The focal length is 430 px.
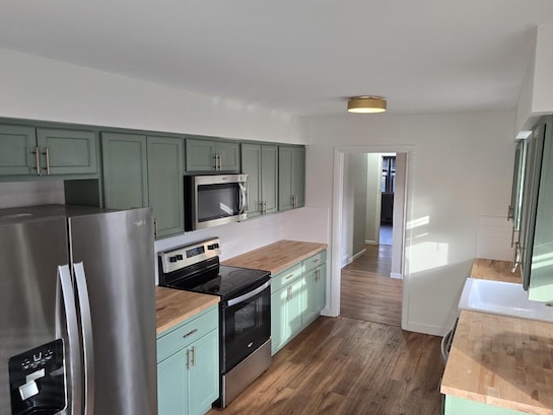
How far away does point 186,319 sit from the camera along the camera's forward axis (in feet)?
9.07

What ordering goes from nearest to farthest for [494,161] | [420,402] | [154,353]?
1. [154,353]
2. [420,402]
3. [494,161]

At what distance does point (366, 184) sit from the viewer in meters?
8.51

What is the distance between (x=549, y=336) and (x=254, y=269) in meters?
2.30

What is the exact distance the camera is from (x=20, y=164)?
2099 mm

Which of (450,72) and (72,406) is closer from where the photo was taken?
(72,406)

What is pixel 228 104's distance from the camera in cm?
373

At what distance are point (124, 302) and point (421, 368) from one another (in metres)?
2.91

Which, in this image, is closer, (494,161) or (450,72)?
(450,72)

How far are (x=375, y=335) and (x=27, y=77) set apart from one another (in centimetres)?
393

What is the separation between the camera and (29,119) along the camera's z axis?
2.17m

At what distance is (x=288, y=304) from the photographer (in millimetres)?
4220

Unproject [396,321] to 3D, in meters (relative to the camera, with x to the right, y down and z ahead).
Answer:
(1.42, 1.35, 5.00)

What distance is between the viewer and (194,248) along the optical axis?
141 inches

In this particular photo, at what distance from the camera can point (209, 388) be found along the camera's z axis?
3.08m

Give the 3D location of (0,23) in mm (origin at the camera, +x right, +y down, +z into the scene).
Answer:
(-1072, -714, 1733)

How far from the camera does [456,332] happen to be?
8.39ft

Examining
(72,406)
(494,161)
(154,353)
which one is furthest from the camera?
(494,161)

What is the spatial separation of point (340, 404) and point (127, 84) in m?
2.79

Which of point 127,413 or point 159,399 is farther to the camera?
point 159,399

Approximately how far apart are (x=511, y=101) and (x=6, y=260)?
11.8 ft

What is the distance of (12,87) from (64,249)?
0.90m

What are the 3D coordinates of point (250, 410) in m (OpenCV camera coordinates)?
(-0.20, 1.55, 3.24)
